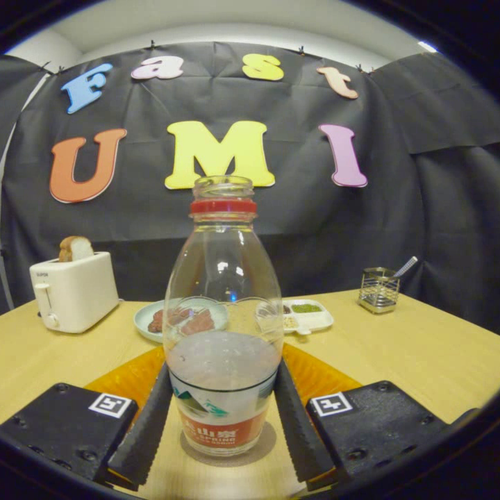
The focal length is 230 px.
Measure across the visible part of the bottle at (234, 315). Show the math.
Actual size ≈ 5.4 cm
Opposite edges: (164, 315), (282, 315)
Apparent size = 282 - 164 = 118 px
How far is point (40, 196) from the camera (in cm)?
58.7
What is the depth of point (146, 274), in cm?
63.4
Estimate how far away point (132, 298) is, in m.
0.633
